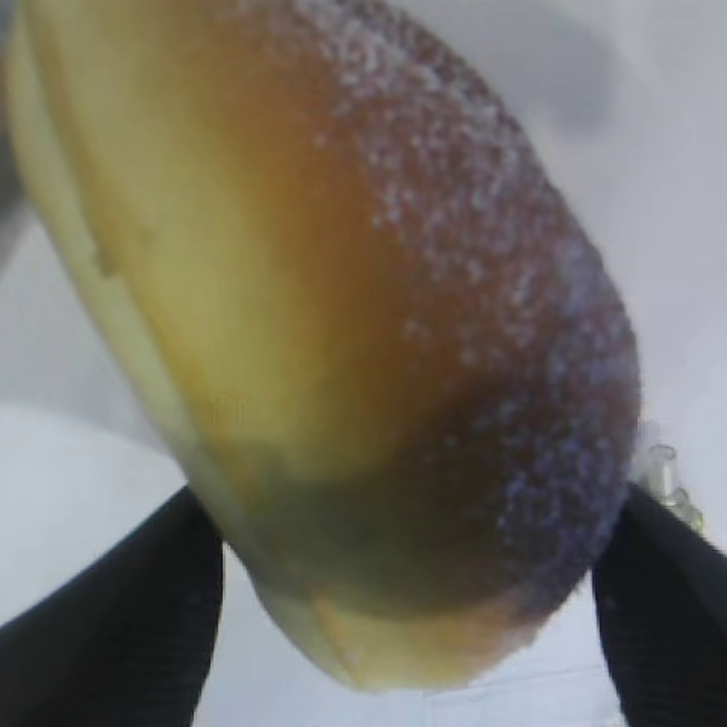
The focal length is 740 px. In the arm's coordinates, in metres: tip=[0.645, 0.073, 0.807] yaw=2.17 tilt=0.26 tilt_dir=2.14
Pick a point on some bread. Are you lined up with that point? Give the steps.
Bread: pixel (346, 291)
Going straight down, the gripper lands at: (410, 534)
Gap right in the picture: about -0.016 m
Gap up in the picture: about 0.052 m
Picture right, in the arm's axes = (cos(yaw), sin(yaw)) = (cos(2.17), sin(2.17)) = (-0.564, 0.826)
Picture up, in the arm's axes = (-sin(yaw), cos(yaw)) = (-0.826, -0.564)
Move = gap right * picture right + gap up * picture up = -0.016 * (-0.564, 0.826) + 0.052 * (-0.826, -0.564) = (-0.034, -0.043) m
Target = tip + move = (0.645, 0.073) + (-0.034, -0.043) = (0.611, 0.030) m
Distance to move = sqrt((-0.034)^2 + (-0.043)^2) = 0.055 m
Lined up (within 0.02 m)? 0.055 >= 0.02, so no
